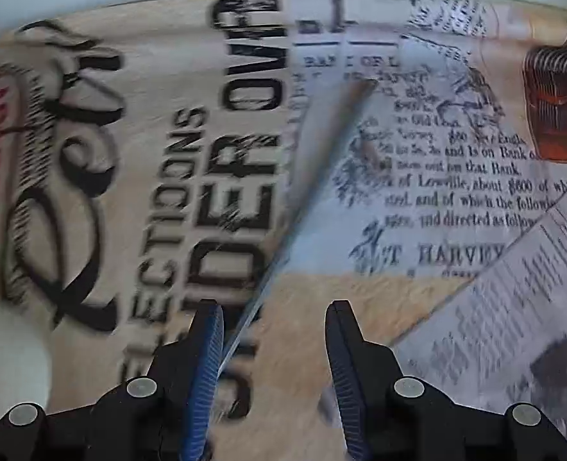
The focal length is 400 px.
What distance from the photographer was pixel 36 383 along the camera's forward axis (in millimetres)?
173

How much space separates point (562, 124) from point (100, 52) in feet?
1.083

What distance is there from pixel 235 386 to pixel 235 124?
15.0 cm

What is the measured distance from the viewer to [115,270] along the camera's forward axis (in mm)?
208

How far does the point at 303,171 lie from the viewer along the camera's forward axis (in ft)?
0.708

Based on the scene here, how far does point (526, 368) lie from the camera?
0.160m

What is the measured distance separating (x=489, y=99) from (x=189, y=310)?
0.220m

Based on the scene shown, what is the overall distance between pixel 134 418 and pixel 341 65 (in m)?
0.237

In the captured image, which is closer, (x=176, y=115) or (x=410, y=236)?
(x=410, y=236)

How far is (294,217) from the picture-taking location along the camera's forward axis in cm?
20.7

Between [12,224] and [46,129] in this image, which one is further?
[46,129]

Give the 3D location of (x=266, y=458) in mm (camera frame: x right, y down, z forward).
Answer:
(-7, 107, 163)

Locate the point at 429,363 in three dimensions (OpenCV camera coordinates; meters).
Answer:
(0.069, 0.063, 0.171)

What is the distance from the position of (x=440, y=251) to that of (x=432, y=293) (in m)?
0.023

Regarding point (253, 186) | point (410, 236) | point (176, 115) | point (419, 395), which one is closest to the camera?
point (419, 395)

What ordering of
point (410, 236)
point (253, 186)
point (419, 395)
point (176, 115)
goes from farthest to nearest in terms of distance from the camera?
point (176, 115) → point (253, 186) → point (410, 236) → point (419, 395)

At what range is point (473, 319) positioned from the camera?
175 millimetres

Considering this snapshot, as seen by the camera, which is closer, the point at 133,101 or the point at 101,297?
the point at 101,297

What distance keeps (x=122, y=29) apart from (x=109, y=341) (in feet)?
0.620

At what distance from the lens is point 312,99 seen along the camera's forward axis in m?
0.234

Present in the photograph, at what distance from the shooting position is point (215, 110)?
24.0cm

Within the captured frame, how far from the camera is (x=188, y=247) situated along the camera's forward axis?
8.17 inches

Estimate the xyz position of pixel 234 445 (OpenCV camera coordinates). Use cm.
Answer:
(-2.2, 10.2, 16.7)
